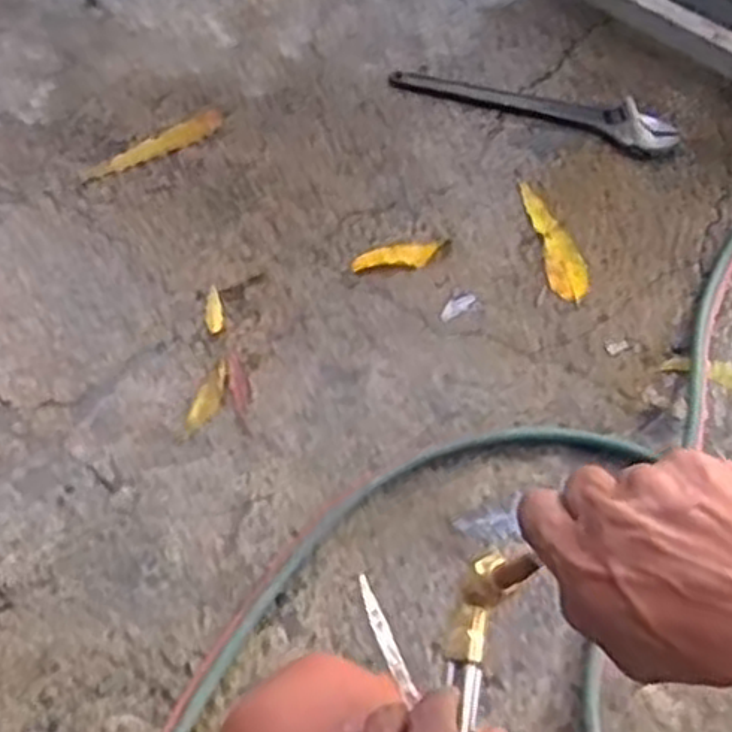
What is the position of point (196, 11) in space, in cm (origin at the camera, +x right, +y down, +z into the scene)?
(-23.4, -49.2, 131.7)

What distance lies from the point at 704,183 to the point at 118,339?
2.285 ft

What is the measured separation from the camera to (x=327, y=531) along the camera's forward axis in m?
0.908

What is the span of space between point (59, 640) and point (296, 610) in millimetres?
201

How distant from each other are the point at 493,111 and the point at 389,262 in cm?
28.1

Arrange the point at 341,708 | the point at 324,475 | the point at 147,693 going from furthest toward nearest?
the point at 324,475 → the point at 147,693 → the point at 341,708

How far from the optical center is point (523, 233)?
1093 mm

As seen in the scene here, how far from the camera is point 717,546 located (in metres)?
0.386

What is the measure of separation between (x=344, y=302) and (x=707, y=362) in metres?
0.384

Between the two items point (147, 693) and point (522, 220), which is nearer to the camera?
point (147, 693)

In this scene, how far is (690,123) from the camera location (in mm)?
1183

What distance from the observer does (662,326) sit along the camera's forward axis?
40.25 inches

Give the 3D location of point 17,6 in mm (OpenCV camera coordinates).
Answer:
(-481, -497, 1323)

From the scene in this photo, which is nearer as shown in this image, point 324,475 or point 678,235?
point 324,475

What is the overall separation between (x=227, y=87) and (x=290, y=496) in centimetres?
58.1

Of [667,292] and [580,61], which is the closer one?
[667,292]

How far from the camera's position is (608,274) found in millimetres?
1068

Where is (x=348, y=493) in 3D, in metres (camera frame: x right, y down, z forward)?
(-0.015, 0.115, 0.924)

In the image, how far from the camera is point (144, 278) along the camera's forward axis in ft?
3.541

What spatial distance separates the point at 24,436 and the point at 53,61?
0.550 metres

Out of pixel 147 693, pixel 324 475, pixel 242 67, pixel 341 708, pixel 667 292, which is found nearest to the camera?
pixel 341 708

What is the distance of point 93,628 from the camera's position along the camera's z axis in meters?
0.877

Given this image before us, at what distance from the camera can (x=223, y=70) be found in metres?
1.255
